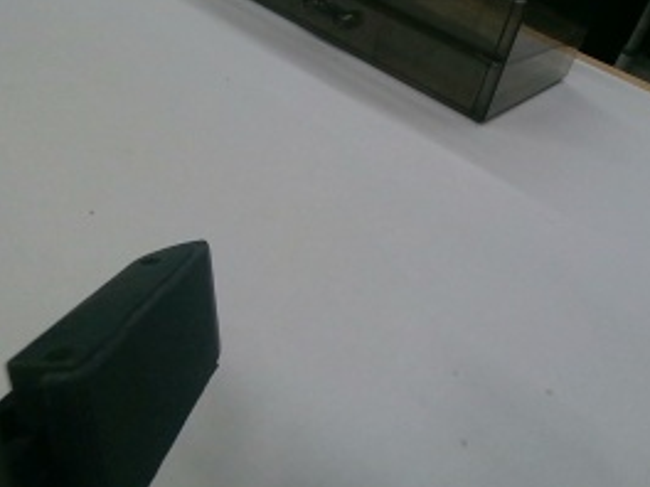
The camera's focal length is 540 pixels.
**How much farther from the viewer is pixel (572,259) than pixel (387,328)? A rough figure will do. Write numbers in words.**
Four centimetres.

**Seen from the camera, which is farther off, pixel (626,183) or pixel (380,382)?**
Pixel (626,183).

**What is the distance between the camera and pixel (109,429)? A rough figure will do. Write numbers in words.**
Seven centimetres.

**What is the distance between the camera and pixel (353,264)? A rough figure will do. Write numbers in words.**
Nineteen centimetres.

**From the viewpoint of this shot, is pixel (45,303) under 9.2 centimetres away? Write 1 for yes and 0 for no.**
0

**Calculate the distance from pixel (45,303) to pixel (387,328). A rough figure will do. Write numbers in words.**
Ten centimetres.

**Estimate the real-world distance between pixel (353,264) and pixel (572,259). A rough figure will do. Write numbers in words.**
Nine centimetres.

